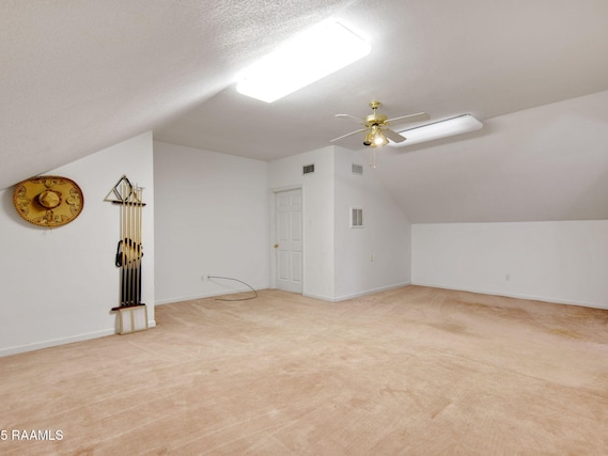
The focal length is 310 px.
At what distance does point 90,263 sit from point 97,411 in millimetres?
2006

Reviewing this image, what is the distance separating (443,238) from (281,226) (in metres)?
3.47

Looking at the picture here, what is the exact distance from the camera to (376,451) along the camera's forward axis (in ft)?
5.69

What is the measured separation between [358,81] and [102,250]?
343cm

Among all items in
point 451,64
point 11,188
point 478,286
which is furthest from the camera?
point 478,286

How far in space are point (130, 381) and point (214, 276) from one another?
324cm

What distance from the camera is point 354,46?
2334 mm

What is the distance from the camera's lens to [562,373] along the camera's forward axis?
263cm

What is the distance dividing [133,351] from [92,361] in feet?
1.12

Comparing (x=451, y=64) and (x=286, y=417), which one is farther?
(x=451, y=64)

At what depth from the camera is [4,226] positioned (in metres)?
3.18

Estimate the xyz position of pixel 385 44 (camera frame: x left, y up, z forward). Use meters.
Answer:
(-0.63, 1.42, 2.37)

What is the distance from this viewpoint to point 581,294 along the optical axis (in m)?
4.94

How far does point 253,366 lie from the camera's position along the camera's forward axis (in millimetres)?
2803

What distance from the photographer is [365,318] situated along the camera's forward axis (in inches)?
169

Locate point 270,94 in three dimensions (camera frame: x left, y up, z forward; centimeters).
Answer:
(32, 130, 303)

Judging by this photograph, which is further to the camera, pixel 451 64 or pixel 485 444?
pixel 451 64

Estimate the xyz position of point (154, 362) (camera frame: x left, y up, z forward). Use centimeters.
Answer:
(139, -126, 292)

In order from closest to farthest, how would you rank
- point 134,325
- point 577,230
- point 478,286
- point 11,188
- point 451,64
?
1. point 451,64
2. point 11,188
3. point 134,325
4. point 577,230
5. point 478,286

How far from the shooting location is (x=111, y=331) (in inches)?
147

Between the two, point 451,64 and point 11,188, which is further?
point 11,188

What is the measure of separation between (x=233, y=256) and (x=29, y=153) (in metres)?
3.91

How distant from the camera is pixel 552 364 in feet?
9.20
